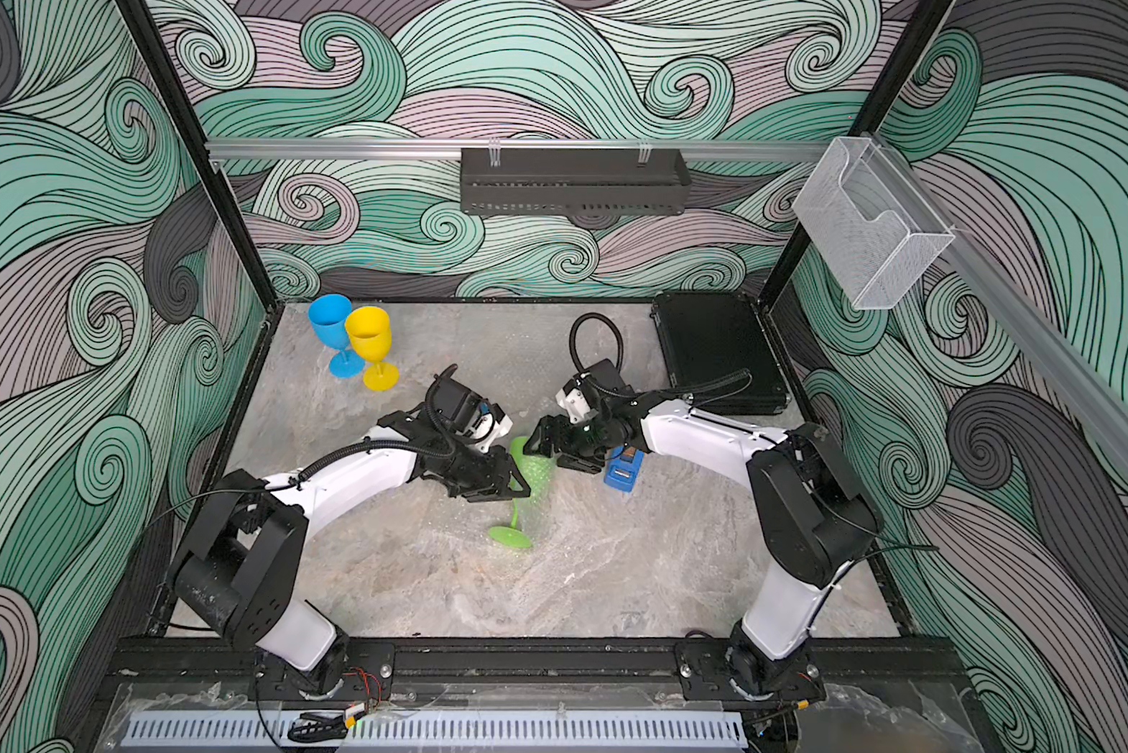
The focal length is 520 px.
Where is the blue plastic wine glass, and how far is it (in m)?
(331, 313), 1.017 m
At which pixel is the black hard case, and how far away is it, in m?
(738, 369), 0.634 m
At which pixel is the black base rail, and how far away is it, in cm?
(538, 659), 76.4 cm
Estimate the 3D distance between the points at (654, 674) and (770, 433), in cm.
44.3
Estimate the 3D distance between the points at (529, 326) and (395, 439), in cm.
62.9
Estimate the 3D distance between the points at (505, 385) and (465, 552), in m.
0.342
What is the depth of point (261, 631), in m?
0.460
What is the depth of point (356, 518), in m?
0.901
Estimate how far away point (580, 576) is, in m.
0.839
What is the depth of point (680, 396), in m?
1.012
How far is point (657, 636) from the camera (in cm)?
78.2
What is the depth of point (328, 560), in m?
0.857
